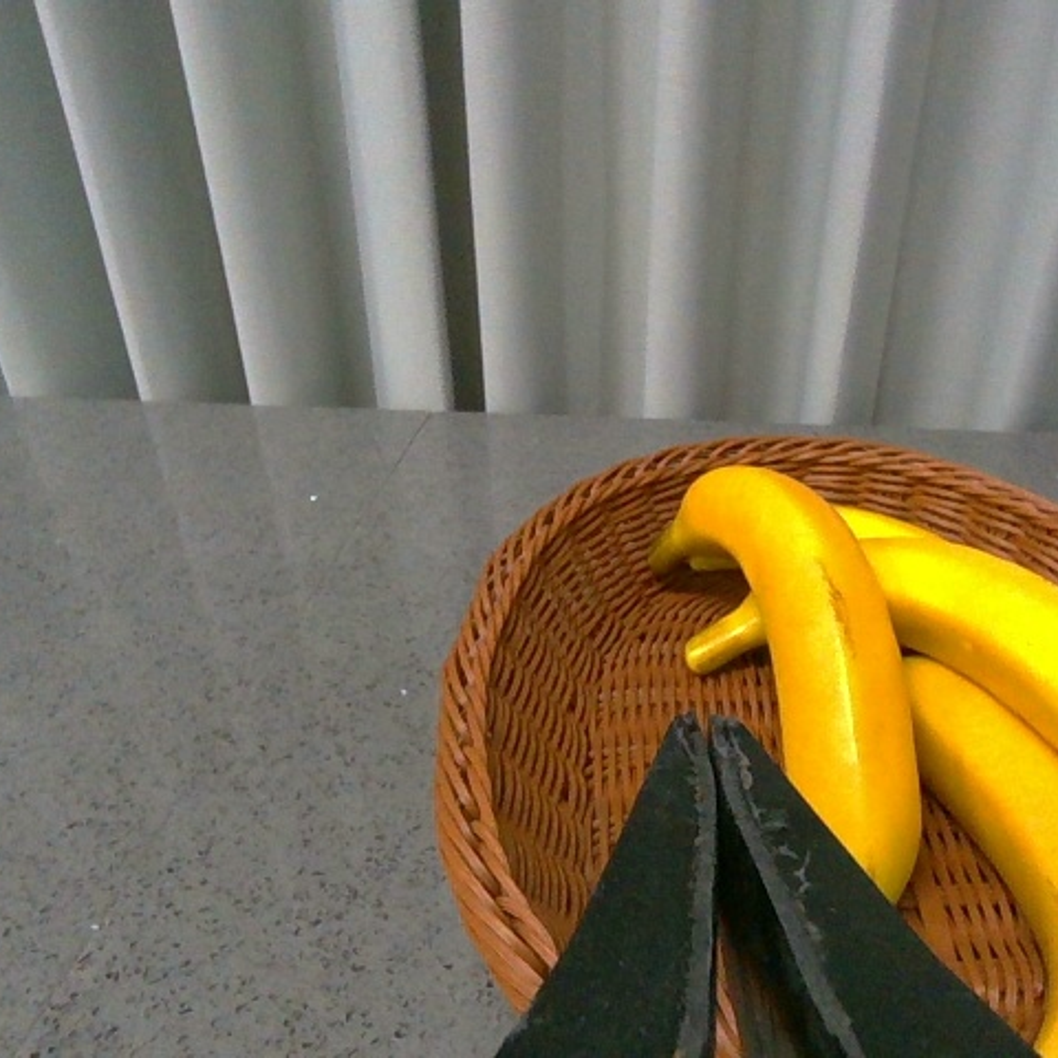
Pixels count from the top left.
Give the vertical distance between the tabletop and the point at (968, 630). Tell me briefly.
Relative to the tabletop, the height of the point at (968, 630) is 71 millimeters.
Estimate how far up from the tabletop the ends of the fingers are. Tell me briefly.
The tool tip's height over the tabletop is 171 millimeters.
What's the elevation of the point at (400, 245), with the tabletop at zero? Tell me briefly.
The point at (400, 245) is 113 millimeters above the tabletop.
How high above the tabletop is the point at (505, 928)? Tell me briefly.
Measured up from the tabletop, the point at (505, 928) is at 68 millimeters.
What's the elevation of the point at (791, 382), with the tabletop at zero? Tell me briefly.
The point at (791, 382) is 19 millimeters above the tabletop.
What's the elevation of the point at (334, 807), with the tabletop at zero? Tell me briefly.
Measured up from the tabletop, the point at (334, 807) is at 0 millimeters.
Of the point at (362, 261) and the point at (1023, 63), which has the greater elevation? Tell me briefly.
The one that's higher is the point at (1023, 63).
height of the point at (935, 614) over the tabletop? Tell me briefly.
The point at (935, 614) is 69 millimeters above the tabletop.
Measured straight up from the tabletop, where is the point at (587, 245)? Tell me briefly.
Relative to the tabletop, the height of the point at (587, 245) is 111 millimeters.
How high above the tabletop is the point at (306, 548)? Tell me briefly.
Measured up from the tabletop, the point at (306, 548) is at 0 millimeters.
